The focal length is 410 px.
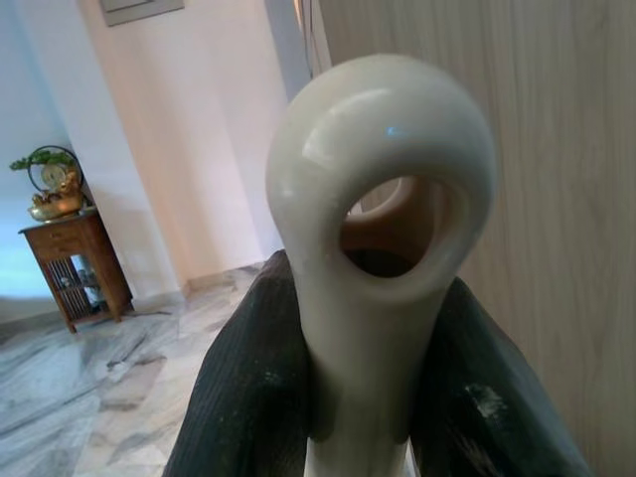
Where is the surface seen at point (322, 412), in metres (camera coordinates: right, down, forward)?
(0.000, 0.030, 0.068)

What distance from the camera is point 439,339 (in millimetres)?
64

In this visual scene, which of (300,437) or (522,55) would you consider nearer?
(300,437)

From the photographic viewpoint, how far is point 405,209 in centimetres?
6.3

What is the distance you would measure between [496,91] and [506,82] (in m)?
0.015

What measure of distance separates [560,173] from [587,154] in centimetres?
4.0

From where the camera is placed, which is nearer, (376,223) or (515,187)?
(376,223)

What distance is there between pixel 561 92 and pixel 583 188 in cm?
13.2

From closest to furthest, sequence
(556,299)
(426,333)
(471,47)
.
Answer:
(426,333) → (471,47) → (556,299)

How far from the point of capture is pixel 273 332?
6.3 centimetres

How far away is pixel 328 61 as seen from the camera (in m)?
0.494

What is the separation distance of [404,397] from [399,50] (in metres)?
0.493

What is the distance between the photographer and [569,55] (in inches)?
19.43

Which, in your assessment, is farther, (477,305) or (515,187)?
(515,187)

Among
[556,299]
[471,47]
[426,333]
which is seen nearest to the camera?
[426,333]

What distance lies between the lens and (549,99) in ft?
1.670

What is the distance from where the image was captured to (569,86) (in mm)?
505

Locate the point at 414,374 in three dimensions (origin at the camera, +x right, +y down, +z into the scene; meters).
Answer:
(0.015, 0.022, 0.065)

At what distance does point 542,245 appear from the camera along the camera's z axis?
0.567 meters

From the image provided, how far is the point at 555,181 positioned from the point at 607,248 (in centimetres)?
13.2

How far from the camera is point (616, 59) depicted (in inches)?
19.49

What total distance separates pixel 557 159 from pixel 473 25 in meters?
0.206

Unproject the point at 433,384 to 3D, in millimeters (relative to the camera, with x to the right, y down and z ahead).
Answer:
(18, 23, 63)
